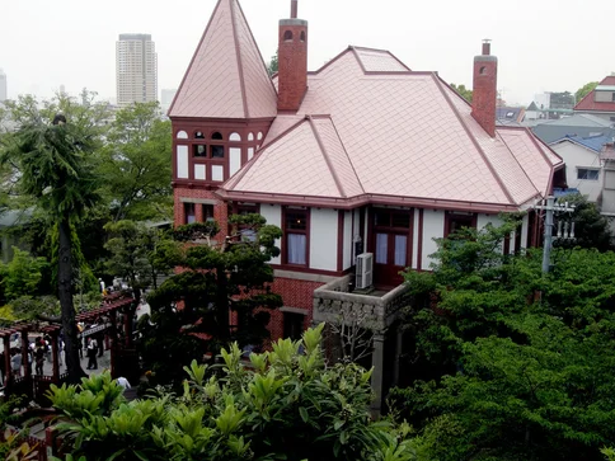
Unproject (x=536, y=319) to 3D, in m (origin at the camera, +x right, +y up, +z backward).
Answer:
(5.59, -2.17, -17.63)

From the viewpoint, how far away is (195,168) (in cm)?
2576

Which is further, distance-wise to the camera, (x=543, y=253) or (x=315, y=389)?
(x=543, y=253)

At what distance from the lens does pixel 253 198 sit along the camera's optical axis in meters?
22.8

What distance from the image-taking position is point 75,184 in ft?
67.6

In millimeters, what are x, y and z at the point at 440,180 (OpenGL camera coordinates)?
(4203, 1570, -22871)

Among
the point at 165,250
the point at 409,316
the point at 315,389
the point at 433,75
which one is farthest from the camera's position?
the point at 433,75

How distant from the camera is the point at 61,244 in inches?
825

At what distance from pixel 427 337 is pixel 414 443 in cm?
659

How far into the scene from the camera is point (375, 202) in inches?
917

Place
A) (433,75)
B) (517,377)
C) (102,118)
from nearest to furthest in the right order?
(517,377)
(433,75)
(102,118)

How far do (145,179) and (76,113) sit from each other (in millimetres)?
5434

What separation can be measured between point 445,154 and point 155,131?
2154cm

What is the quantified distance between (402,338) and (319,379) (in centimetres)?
1265

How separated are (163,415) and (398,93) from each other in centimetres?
1956

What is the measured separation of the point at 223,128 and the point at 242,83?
1730 millimetres

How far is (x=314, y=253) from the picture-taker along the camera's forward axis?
2266 cm

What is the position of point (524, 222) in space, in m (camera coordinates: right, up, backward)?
(7.35, 0.26, -24.52)

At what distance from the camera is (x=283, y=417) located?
28.0ft

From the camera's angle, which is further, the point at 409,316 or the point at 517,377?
the point at 409,316

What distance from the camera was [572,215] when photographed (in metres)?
33.2

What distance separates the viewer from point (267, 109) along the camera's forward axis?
26078mm

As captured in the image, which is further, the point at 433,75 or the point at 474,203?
the point at 433,75
